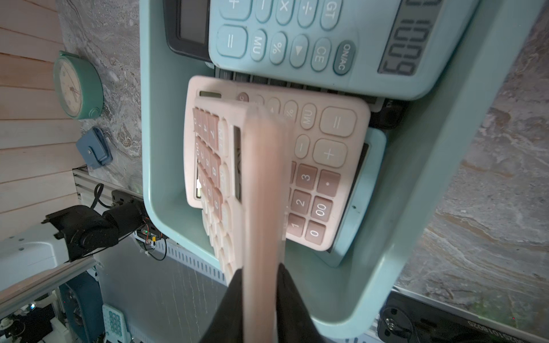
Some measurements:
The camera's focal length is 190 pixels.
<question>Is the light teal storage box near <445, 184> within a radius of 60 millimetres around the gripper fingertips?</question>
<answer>no</answer>
